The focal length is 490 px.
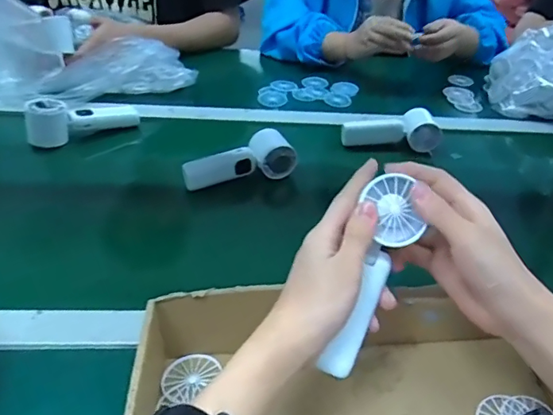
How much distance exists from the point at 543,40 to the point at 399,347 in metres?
0.802

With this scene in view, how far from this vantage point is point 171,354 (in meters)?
0.455

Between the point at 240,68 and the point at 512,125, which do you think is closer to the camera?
the point at 512,125

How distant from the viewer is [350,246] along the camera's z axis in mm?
337

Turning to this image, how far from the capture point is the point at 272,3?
106.4cm

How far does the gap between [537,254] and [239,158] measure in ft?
2.364

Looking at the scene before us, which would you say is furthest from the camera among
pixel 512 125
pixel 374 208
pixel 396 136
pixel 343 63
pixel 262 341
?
pixel 343 63

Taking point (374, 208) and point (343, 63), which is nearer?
point (374, 208)

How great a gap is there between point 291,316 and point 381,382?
16.6 centimetres

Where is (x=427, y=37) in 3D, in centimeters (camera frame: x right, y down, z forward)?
(28.4, -31.7, 87.9)

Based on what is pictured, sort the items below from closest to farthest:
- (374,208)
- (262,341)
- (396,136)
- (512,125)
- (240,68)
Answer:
(262,341)
(374,208)
(396,136)
(512,125)
(240,68)

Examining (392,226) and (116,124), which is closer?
(392,226)

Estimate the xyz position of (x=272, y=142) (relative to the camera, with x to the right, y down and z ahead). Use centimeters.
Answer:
(-0.3, -9.2, 69.3)

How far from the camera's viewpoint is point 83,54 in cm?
86.0

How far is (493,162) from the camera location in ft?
3.185

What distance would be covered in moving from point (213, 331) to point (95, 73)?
0.579 m

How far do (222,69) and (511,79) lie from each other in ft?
2.080

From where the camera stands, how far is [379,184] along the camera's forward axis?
354 mm

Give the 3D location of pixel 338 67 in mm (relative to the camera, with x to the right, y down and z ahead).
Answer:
(134, -298, 1019)

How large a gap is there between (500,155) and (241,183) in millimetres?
566

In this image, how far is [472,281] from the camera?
0.336 m

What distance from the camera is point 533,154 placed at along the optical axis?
894 mm

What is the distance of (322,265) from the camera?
33.8 cm
